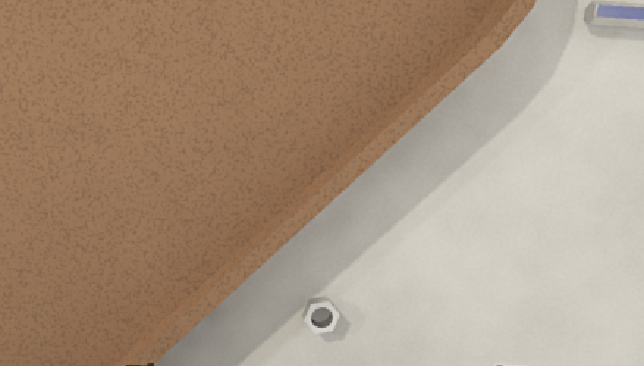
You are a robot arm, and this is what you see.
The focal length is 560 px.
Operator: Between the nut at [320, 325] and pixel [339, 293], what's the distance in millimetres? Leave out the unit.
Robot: 12
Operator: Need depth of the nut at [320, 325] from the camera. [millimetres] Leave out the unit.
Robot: 167
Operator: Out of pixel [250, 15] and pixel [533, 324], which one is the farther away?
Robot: pixel [533, 324]
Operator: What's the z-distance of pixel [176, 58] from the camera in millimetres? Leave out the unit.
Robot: 151
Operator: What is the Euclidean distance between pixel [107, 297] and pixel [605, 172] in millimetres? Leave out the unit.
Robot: 154
